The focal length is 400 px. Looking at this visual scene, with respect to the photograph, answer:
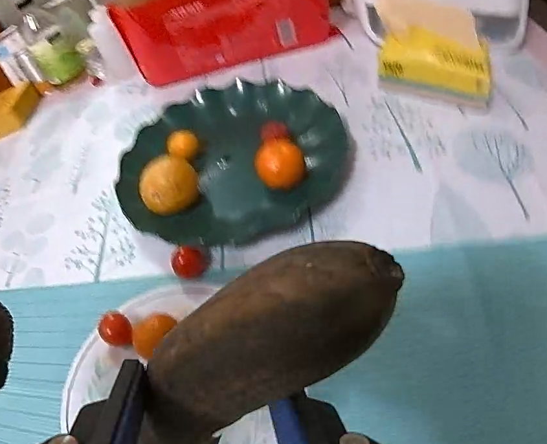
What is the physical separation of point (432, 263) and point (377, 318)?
0.813 feet

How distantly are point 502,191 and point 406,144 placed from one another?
0.111m

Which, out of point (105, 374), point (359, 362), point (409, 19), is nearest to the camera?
point (359, 362)

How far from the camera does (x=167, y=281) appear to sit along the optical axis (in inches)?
13.28

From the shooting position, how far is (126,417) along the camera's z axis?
82 millimetres

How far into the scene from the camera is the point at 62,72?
0.595m

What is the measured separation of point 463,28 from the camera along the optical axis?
40.6cm

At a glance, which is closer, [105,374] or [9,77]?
[105,374]

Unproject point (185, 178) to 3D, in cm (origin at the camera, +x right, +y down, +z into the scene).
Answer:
(-7.9, -4.0, 35.2)

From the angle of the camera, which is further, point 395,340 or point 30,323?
point 30,323

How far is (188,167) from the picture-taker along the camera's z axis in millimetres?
359

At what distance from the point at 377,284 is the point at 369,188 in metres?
0.293

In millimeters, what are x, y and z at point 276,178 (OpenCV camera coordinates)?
(3, -39, 356)

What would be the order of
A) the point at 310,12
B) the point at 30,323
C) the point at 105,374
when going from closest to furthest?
1. the point at 105,374
2. the point at 30,323
3. the point at 310,12

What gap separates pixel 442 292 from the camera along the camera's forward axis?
0.290 m

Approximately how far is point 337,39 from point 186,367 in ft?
1.865

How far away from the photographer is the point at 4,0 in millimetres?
559

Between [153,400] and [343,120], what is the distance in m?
0.386

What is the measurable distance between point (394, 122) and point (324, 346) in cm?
38.0

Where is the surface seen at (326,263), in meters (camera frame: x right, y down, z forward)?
(0.012, 0.009, 0.085)

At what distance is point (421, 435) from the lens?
0.748 ft

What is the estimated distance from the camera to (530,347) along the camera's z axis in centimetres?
24.8

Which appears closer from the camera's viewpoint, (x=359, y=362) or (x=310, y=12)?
(x=359, y=362)
